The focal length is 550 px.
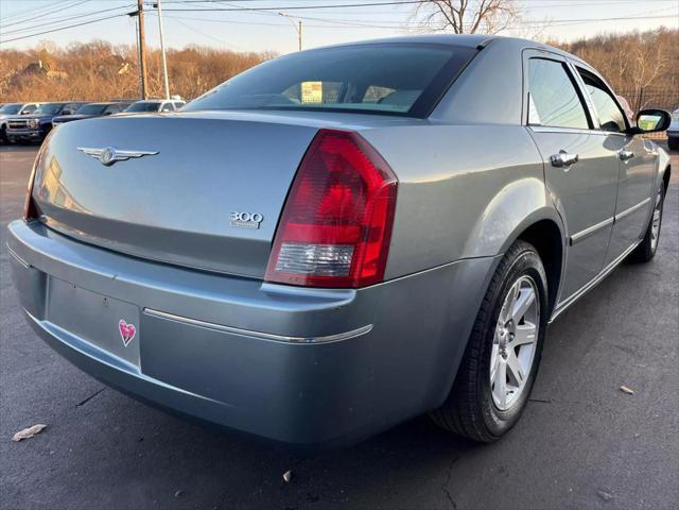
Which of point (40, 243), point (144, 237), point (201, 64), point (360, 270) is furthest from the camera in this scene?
point (201, 64)

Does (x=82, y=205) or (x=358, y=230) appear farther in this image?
(x=82, y=205)

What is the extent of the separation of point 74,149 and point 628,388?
8.87 feet

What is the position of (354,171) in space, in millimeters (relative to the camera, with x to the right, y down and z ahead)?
(42, -228, 1508)

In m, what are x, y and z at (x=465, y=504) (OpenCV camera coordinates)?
(0.44, 0.86, 1.91)

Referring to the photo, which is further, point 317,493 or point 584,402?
point 584,402

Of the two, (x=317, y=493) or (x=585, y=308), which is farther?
(x=585, y=308)

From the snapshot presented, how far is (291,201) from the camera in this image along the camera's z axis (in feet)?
4.94

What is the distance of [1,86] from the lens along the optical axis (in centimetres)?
5506

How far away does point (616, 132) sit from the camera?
335cm

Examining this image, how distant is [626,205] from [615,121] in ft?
1.88

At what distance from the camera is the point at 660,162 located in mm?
4453

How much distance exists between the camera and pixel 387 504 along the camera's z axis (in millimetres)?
1927

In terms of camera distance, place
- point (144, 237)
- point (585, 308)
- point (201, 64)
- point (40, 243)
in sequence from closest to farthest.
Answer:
1. point (144, 237)
2. point (40, 243)
3. point (585, 308)
4. point (201, 64)

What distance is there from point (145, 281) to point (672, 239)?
592cm

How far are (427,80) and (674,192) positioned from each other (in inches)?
329

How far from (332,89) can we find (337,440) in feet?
4.98

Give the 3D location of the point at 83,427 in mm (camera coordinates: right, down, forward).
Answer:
(-1122, 755, 2412)

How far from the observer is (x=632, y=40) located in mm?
42156

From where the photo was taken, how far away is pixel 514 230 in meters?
2.00

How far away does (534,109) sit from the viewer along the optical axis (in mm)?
2486

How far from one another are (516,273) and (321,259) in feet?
3.13

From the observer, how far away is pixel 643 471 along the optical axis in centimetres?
207
